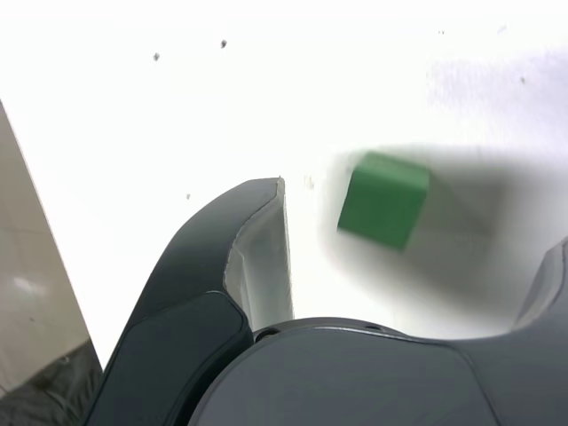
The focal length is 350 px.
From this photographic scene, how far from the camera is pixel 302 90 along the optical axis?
0.224 metres

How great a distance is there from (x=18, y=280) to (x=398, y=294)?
241.5 cm

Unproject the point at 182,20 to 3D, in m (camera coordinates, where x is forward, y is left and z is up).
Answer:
(0.239, 0.069, 0.134)

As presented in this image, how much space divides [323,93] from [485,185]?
0.112 metres

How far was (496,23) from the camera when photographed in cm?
17.4

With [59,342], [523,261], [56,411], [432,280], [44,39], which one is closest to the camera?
[523,261]

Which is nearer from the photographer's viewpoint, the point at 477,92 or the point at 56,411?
the point at 477,92

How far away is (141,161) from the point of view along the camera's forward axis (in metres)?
0.299

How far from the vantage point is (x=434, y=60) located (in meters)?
0.190

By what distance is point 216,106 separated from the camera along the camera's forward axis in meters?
0.252

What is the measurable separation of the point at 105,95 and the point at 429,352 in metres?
0.314

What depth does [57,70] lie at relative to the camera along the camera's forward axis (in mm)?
300

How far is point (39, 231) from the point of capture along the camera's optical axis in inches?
68.77

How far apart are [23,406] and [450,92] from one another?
0.979 meters

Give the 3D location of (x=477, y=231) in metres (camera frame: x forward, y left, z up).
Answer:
(0.213, -0.121, -0.011)

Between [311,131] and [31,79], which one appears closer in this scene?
[311,131]

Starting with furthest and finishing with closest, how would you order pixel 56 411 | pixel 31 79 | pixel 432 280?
pixel 56 411 > pixel 31 79 > pixel 432 280

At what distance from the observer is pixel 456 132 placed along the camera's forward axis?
0.198 meters

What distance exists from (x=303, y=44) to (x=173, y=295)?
0.618ft

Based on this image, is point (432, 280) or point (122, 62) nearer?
point (432, 280)

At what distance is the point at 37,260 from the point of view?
1.847 meters

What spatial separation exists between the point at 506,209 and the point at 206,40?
0.725ft

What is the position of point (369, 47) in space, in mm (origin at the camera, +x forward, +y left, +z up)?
(200, -51, 96)
